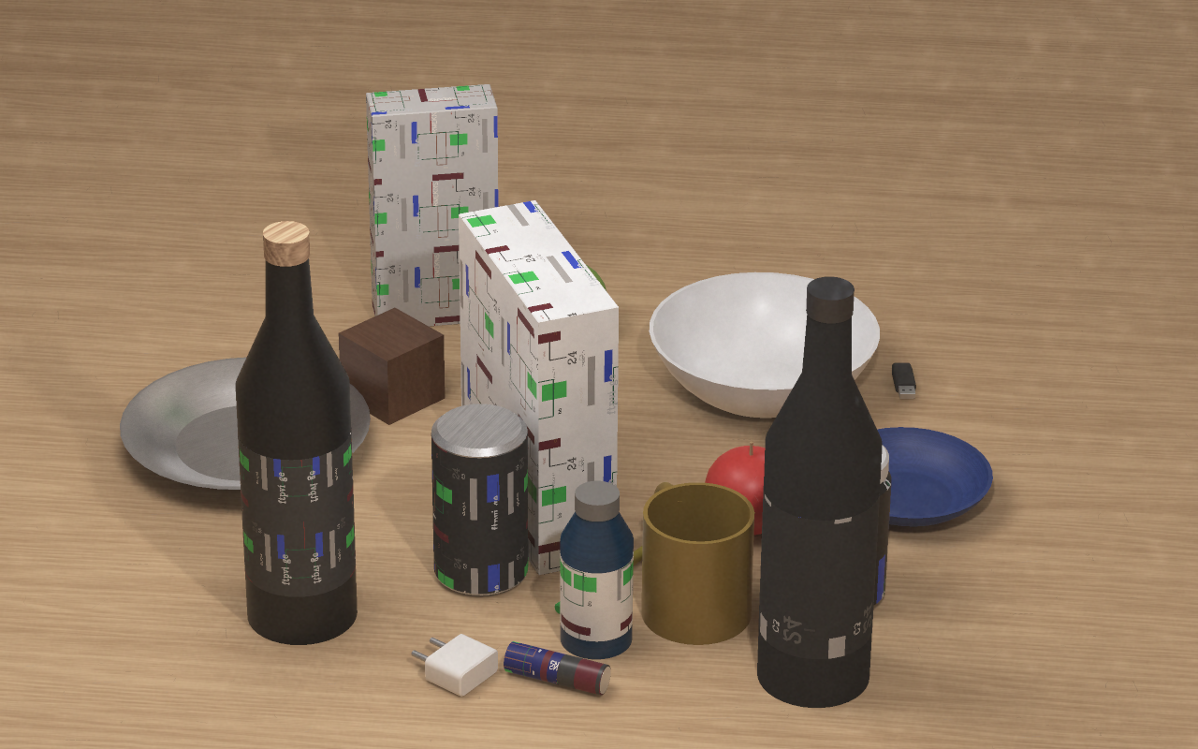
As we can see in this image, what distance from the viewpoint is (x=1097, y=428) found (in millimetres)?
2771

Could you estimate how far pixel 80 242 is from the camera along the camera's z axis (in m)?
3.003

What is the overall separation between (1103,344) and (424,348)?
0.534m

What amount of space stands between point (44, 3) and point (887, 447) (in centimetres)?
105.6

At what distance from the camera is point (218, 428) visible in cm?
275.6

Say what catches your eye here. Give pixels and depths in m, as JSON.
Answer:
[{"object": "USB stick", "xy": [904, 380], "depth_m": 2.811}, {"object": "bowl", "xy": [932, 476], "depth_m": 2.705}]

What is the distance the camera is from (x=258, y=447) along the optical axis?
2451mm

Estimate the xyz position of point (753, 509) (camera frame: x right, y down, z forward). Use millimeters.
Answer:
(106, 92, 2523)

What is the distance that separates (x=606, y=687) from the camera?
2483 mm

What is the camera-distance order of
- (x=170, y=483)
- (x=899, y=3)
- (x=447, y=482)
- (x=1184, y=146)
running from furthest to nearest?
(x=899, y=3)
(x=1184, y=146)
(x=170, y=483)
(x=447, y=482)

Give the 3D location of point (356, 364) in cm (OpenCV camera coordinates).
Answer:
(-18.2, -0.7, 277.2)

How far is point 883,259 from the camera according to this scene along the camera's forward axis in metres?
2.988

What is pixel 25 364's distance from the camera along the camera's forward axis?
2.840m

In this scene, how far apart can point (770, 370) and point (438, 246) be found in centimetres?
27.4

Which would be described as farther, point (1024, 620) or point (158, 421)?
point (158, 421)

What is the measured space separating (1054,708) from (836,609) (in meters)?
0.169

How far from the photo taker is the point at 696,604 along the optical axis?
251.2 cm

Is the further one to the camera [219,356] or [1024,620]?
[219,356]
